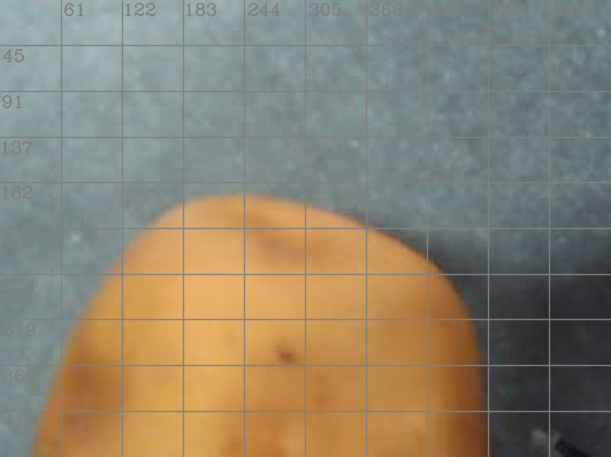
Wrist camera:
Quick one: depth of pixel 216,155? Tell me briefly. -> Somewhere near 15.7 cm.
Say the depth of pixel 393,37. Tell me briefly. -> Roughly 16.0 cm.
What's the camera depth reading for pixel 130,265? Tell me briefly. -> Around 11.1 cm.
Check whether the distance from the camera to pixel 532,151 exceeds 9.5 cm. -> Yes.
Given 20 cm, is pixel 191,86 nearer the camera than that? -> Yes.
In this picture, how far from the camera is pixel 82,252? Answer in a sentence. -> I'd estimate 15.6 cm.
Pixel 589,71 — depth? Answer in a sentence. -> I'd estimate 15.6 cm.
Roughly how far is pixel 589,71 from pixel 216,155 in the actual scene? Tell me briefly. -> Somewhere around 6.7 cm.
